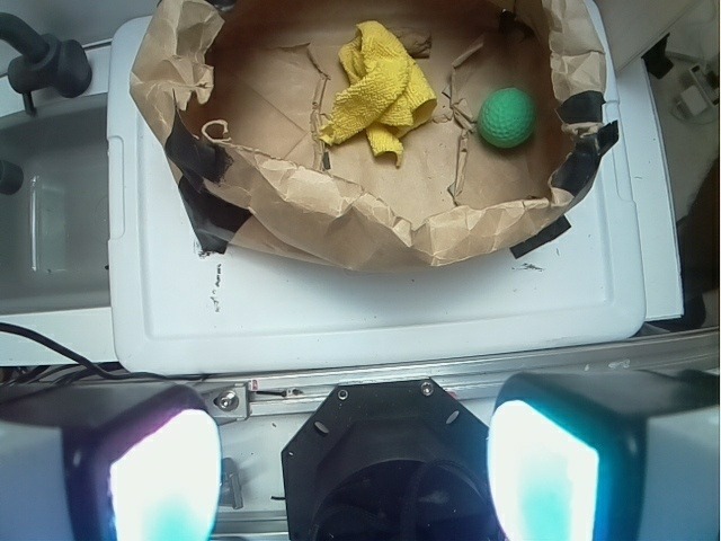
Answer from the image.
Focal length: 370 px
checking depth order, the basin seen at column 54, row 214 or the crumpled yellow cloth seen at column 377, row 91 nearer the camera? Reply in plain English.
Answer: The crumpled yellow cloth, by the look of it.
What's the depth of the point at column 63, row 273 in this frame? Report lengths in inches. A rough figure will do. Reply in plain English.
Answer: I'd say 12 inches.
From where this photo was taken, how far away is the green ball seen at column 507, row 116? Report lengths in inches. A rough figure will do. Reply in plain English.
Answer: Looks like 10 inches.
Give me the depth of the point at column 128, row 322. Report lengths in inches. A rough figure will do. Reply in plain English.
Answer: Somewhere near 11 inches.
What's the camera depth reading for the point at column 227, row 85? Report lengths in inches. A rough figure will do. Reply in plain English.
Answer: Approximately 12 inches.
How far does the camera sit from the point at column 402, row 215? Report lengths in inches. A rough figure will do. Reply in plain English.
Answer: Maybe 11 inches.
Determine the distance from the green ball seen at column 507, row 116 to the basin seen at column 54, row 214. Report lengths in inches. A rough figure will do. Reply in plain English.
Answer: It comes to 15 inches.
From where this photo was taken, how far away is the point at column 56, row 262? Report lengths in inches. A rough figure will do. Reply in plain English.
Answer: Roughly 12 inches.
